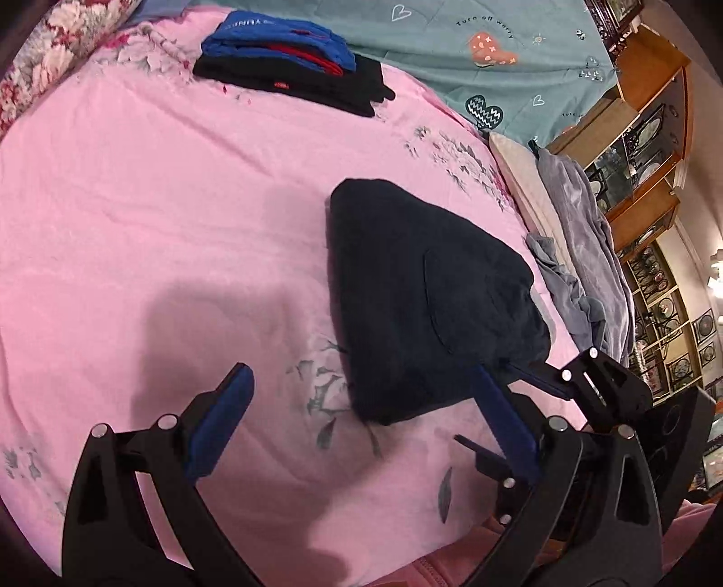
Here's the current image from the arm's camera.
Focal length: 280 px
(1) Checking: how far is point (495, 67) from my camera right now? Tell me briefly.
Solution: Point (495, 67) sits about 52.5 centimeters away.
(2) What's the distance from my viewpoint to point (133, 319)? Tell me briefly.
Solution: Depth: 11.9 centimeters.
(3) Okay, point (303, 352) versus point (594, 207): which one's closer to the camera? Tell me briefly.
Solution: Point (303, 352) is nearer the lens.
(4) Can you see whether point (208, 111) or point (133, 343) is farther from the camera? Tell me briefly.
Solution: Point (208, 111), I'd say.
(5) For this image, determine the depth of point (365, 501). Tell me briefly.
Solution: Its depth is about 12.4 centimeters.
